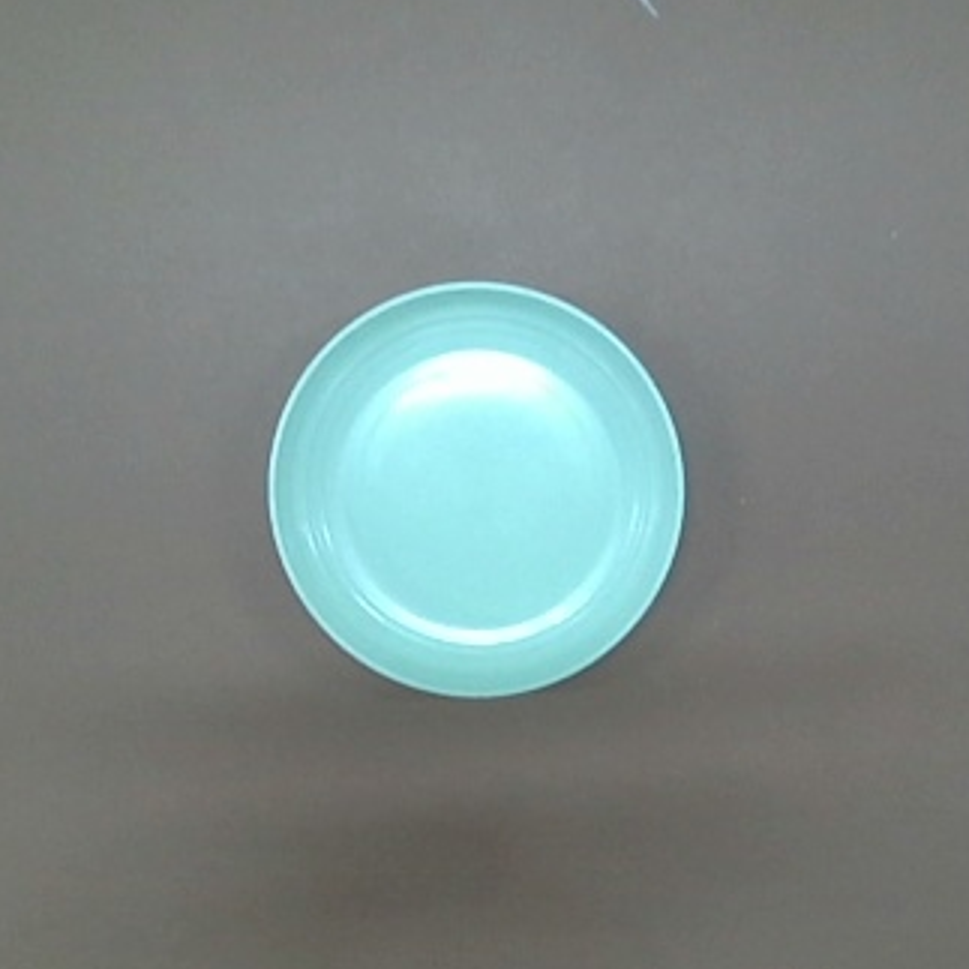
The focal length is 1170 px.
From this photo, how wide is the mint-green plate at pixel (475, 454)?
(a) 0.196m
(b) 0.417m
a
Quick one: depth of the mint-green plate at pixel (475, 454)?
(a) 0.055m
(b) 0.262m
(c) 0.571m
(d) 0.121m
c
